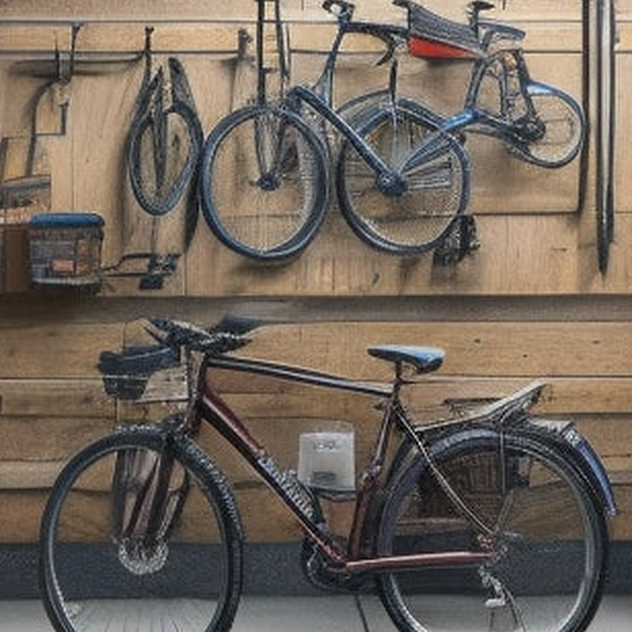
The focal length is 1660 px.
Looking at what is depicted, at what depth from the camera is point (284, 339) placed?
19.5 ft

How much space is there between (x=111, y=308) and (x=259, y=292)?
529mm

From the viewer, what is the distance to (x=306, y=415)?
6.00 meters

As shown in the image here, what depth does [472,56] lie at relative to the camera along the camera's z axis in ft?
19.1

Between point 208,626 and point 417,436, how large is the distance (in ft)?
2.65

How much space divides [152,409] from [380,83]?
1.41 m

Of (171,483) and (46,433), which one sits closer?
(171,483)

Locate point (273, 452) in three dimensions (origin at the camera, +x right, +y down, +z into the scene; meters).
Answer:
(-0.15, 0.49, 6.03)

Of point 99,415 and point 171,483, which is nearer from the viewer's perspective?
point 171,483

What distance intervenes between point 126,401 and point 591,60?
6.82 ft

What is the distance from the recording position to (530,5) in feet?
19.5

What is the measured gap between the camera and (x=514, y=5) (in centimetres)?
594

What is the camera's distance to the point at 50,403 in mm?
5906

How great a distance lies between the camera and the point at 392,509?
192 inches

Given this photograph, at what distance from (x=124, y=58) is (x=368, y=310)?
125 centimetres

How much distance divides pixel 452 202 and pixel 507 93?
43 cm

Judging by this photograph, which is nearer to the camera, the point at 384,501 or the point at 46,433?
the point at 384,501

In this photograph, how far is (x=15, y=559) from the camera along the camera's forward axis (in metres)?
5.89

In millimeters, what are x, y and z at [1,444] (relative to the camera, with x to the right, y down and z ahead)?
(-1122, 457, 5918)

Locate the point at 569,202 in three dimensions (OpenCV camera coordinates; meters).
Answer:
(0.90, -0.41, 5.99)

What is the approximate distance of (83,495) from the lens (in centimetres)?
480
